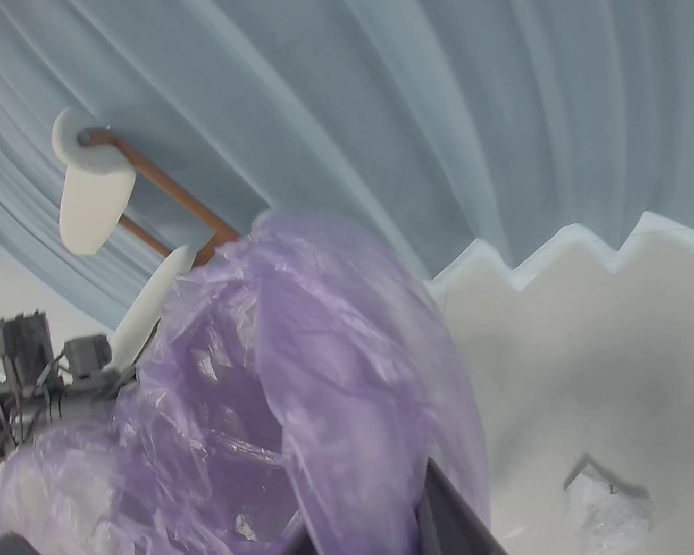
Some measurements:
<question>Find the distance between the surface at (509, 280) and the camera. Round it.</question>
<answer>~50 cm</answer>
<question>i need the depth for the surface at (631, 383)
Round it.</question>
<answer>~24 cm</answer>
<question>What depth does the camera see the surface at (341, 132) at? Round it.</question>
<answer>~40 cm</answer>
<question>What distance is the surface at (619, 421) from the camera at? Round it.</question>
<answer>~22 cm</answer>
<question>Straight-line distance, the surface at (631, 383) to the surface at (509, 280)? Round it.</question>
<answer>~30 cm</answer>
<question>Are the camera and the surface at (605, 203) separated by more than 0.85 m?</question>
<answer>Nope</answer>
